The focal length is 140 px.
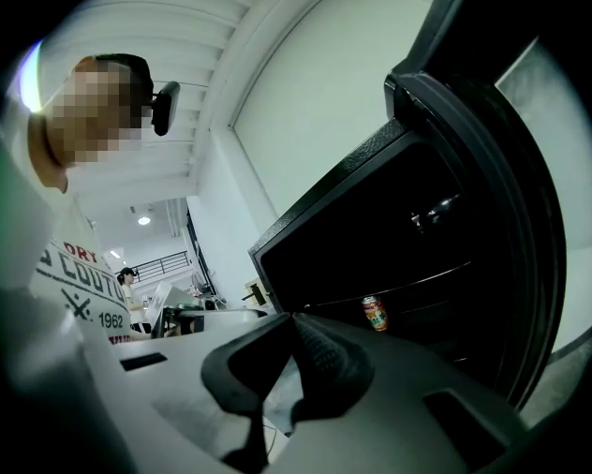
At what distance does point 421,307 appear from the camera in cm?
30.6

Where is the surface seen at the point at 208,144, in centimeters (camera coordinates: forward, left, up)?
(132.5, 101.3, 107.6)

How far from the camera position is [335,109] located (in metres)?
0.568

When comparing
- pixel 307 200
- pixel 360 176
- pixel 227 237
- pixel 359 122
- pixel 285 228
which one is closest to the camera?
pixel 360 176

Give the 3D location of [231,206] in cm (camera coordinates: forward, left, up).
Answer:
(112.5, 54.1, 25.8)

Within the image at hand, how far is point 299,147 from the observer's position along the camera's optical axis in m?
0.789

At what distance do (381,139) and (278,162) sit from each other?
956 millimetres

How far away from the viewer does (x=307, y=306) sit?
299 mm

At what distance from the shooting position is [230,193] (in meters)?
1.091

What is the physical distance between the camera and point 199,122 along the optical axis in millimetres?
1188

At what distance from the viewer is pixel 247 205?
3.213 feet

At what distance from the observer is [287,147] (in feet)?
2.792

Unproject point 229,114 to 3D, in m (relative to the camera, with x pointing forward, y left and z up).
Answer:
(1.148, 0.705, 1.299)

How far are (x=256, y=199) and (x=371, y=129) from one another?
0.850m

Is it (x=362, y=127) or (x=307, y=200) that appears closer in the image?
(x=307, y=200)

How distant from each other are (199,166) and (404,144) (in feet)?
7.566

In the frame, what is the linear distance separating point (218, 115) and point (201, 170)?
0.770 meters

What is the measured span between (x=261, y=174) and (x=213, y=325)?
1.155m

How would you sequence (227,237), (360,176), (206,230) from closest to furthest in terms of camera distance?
(360,176), (227,237), (206,230)

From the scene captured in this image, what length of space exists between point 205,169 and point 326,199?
6.251ft

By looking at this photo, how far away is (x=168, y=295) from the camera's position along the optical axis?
0.450ft

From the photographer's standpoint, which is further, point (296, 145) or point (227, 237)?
point (227, 237)

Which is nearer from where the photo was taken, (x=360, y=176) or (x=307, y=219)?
(x=360, y=176)
